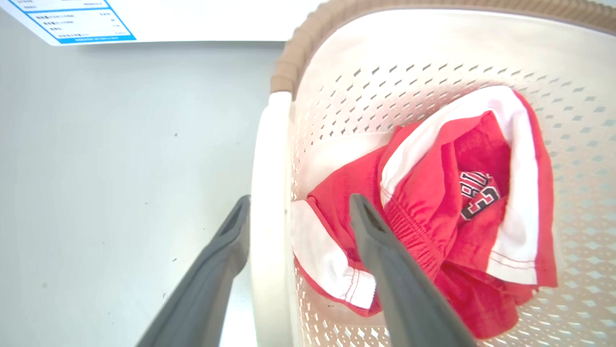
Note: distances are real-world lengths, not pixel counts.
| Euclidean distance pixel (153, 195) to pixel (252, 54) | 17.2 centimetres. |
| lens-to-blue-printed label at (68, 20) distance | 17.4 centimetres. |
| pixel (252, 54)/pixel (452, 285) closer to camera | Pixel (452, 285). |
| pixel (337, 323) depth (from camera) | 18.9 centimetres. |
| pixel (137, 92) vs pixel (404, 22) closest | Pixel (404, 22). |
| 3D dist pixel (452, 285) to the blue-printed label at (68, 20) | 38.0 centimetres. |
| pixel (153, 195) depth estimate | 21.7 centimetres. |
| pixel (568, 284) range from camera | 20.5 centimetres. |
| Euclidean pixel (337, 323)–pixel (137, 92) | 27.9 centimetres. |
